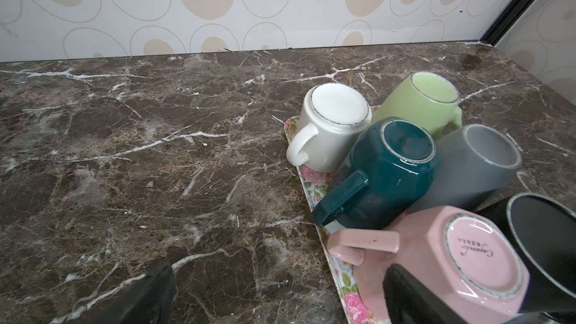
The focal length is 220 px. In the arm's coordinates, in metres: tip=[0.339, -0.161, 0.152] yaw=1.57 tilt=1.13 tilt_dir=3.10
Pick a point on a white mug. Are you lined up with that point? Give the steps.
White mug: pixel (335, 114)
Where the gripper would land if lowered vertically: (262, 309)
Gap right in the picture ≈ 0.072 m
Gap up in the picture ≈ 0.165 m
Picture right, in the arm's axes = (cos(yaw), sin(yaw)) = (cos(1.57), sin(1.57)) = (0.001, 1.000)
Picture up, in the arm's axes = (-sin(yaw), cos(yaw)) = (-1.000, 0.001)
Move = gap right × picture right + gap up × picture up = 0.072 × (0.001, 1.000) + 0.165 × (-1.000, 0.001) = (-0.165, 0.072) m
Goal = tip + move = (0.339, -0.161) + (-0.165, 0.072) = (0.174, -0.089) m
Distance to move = √((-0.165)² + 0.072²) = 0.180 m
Lined up (within 0.02 m)? 0.180 ≥ 0.02, so no
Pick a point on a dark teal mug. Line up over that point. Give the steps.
Dark teal mug: pixel (384, 176)
Where the gripper would land if lowered vertically: (262, 309)
Gap right in the picture ≈ 0.096 m
Gap up in the picture ≈ 0.080 m
Picture right, in the arm's axes = (cos(yaw), sin(yaw)) = (cos(1.57), sin(1.57)) = (0.001, 1.000)
Picture up, in the arm's axes = (-sin(yaw), cos(yaw)) = (-1.000, 0.001)
Move = gap right × picture right + gap up × picture up = 0.096 × (0.001, 1.000) + 0.080 × (-1.000, 0.001) = (-0.080, 0.096) m
Goal = tip + move = (0.339, -0.161) + (-0.080, 0.096) = (0.259, -0.065) m
Distance to move = √((-0.080)² + 0.096²) = 0.125 m
Lined up to begin with (within 0.02 m)? 0.125 ≥ 0.02, so no
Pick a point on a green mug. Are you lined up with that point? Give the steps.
Green mug: pixel (425, 98)
Where the gripper would land if lowered vertically: (262, 309)
Gap right in the picture ≈ 0.172 m
Gap up in the picture ≈ 0.177 m
Picture right, in the arm's axes = (cos(yaw), sin(yaw)) = (cos(1.57), sin(1.57)) = (0.001, 1.000)
Picture up, in the arm's axes = (-sin(yaw), cos(yaw)) = (-1.000, 0.001)
Move = gap right × picture right + gap up × picture up = 0.172 × (0.001, 1.000) + 0.177 × (-1.000, 0.001) = (-0.177, 0.172) m
Goal = tip + move = (0.339, -0.161) + (-0.177, 0.172) = (0.162, 0.011) m
Distance to move = √((-0.177)² + 0.172²) = 0.247 m
Lined up (within 0.02 m)? 0.247 ≥ 0.02, so no
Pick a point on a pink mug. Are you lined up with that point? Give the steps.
Pink mug: pixel (446, 243)
Where the gripper would land if lowered vertically: (262, 309)
Gap right in the picture ≈ 0.113 m
Gap up in the picture ≈ 0.024 m
Picture right, in the arm's axes = (cos(yaw), sin(yaw)) = (cos(1.57), sin(1.57)) = (0.001, 1.000)
Picture up, in the arm's axes = (-sin(yaw), cos(yaw)) = (-1.000, 0.001)
Move = gap right × picture right + gap up × picture up = 0.113 × (0.001, 1.000) + 0.024 × (-1.000, 0.001) = (-0.024, 0.113) m
Goal = tip + move = (0.339, -0.161) + (-0.024, 0.113) = (0.315, -0.048) m
Distance to move = √((-0.024)² + 0.113²) = 0.116 m
Lined up (within 0.02 m)? 0.116 ≥ 0.02, so no
